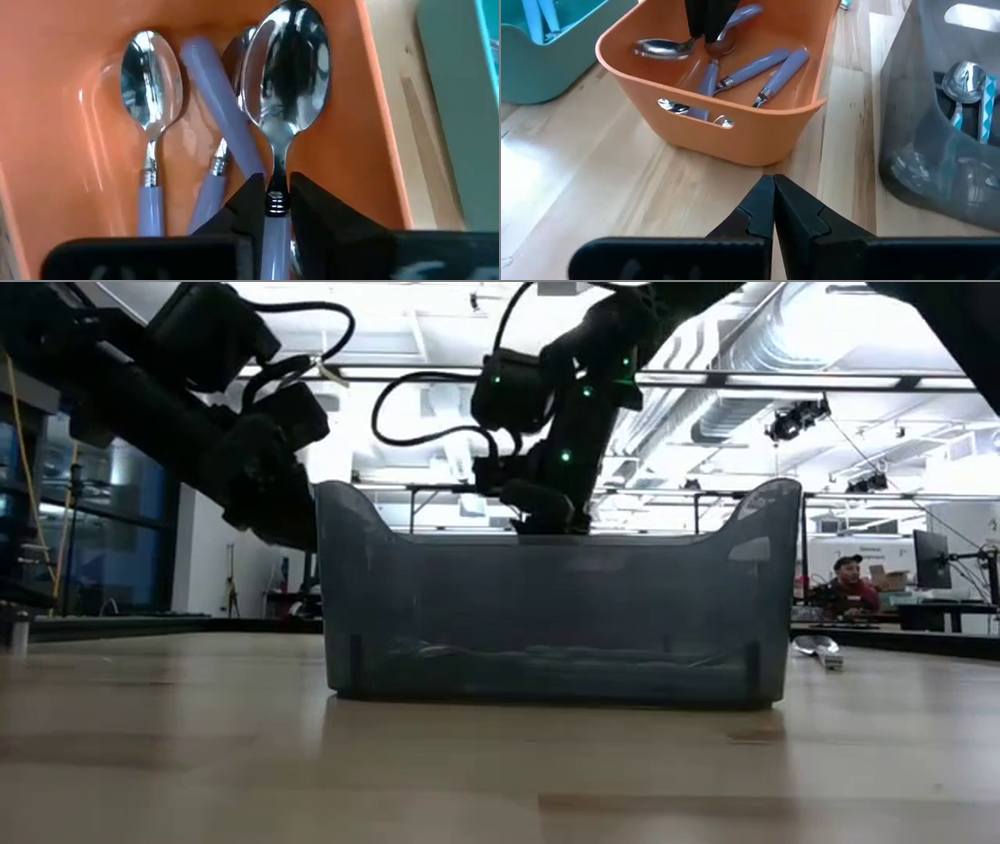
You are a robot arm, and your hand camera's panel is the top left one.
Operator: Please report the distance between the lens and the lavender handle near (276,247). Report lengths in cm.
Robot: 10.8 cm
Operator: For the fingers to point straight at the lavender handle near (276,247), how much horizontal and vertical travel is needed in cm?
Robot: 0.1 cm left and 2.5 cm down
